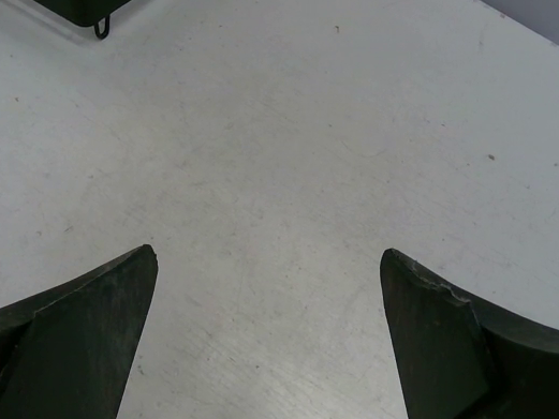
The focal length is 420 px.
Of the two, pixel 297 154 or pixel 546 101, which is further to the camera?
pixel 546 101

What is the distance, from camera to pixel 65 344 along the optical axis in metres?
0.090

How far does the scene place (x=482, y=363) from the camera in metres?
0.073

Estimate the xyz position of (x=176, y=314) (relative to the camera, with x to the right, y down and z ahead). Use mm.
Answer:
(-70, 72, 286)

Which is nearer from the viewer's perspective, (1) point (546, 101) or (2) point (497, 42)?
(1) point (546, 101)

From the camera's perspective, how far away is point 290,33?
42.9cm

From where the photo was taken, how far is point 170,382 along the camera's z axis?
26.7 centimetres

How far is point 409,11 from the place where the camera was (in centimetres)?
48.3

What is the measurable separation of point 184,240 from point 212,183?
53mm

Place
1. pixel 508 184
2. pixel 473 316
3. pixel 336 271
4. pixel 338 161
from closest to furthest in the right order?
pixel 473 316 < pixel 336 271 < pixel 338 161 < pixel 508 184

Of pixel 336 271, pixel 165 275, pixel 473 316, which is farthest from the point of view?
pixel 336 271

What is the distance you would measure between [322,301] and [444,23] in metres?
0.371

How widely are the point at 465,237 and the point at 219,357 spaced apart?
0.226m

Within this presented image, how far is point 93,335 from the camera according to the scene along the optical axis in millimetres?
103

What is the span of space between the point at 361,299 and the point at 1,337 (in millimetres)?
271

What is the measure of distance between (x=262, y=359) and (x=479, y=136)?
0.991 ft

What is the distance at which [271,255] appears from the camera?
0.318 meters

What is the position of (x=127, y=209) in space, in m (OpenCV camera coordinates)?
(-0.113, 0.000, 0.314)

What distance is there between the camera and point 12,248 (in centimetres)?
28.6

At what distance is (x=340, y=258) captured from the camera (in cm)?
32.7

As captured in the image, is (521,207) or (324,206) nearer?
(324,206)

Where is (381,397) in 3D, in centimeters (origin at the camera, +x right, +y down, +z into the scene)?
(7.0, 12.9, 28.6)

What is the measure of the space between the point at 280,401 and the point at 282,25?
0.354m
